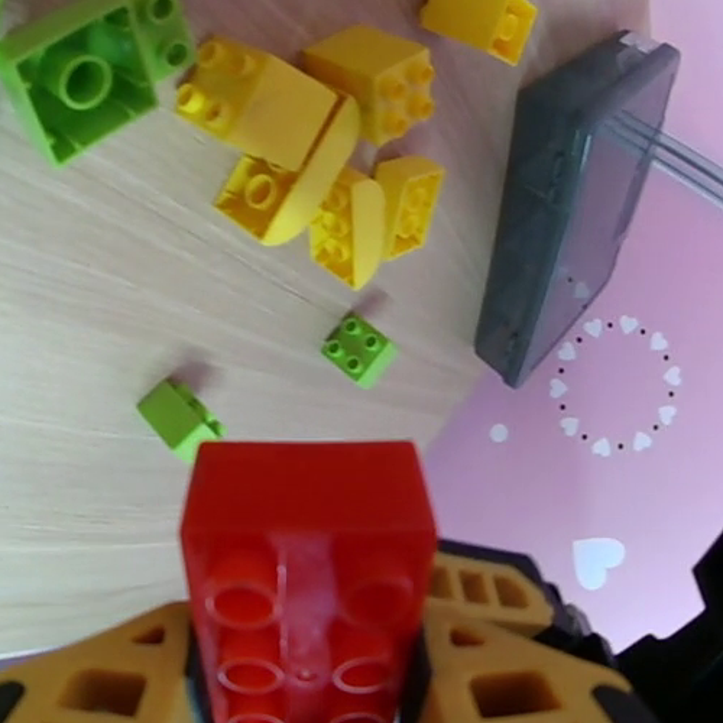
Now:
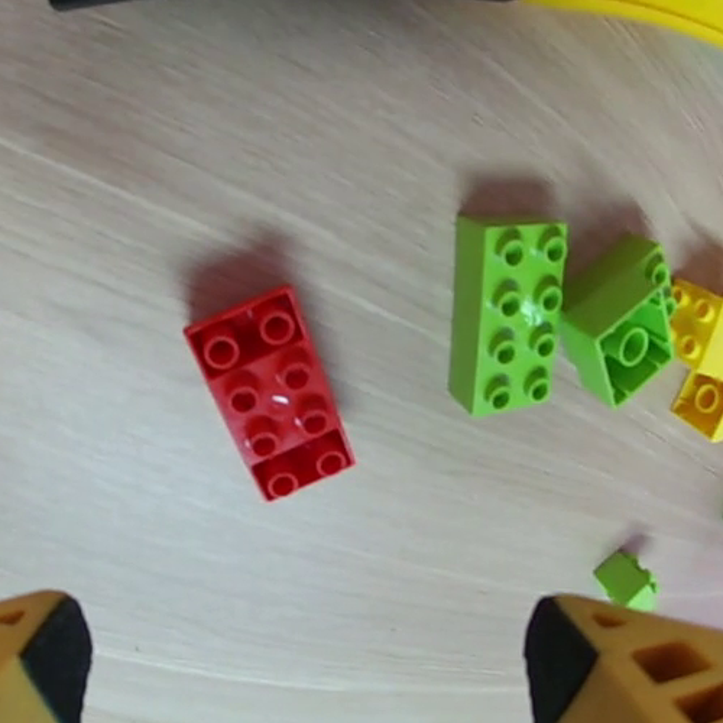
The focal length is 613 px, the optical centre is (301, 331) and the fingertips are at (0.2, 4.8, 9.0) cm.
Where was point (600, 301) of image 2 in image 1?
[43, 24]
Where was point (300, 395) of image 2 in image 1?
out of view
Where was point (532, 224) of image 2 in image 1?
out of view
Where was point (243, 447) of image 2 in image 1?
out of view
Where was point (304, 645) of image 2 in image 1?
out of view
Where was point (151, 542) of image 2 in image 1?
out of view
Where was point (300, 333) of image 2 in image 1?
out of view
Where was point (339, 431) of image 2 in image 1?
out of view
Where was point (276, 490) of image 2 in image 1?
out of view
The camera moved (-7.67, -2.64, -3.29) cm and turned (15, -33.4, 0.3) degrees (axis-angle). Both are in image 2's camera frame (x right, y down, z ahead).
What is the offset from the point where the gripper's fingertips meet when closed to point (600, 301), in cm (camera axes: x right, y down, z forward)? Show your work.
Match in image 1: (43, 24)
Lens distortion: too large to triangulate
Estimated depth ≈ 17.9 cm
Right of the camera ≈ 9.6 cm
Down from the camera ≈ -1.0 cm
Offset = (right, down, depth) - fingertips = (9.6, -1.0, 17.9) - (0.2, 4.8, 9.0) = (9.4, -5.8, 8.9) cm
Between the fingers? no
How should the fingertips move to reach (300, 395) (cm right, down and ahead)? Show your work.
Match in image 1: out of view, so can't triangulate
Estimated depth ≈ 17.7 cm
Right of the camera = (x - centre x) · depth / focal length = (300 - 301) · 17.7 / 613 = 0.0 cm
Down from the camera = (y - centre y) · depth / focal length = (395 - 331) · 17.7 / 613 = 1.8 cm
Offset = (right, down, depth) - fingertips = (0.0, 1.8, 17.7) - (0.2, 4.8, 9.0) = (-0.2, -3.0, 8.7) cm
Between the fingers? no
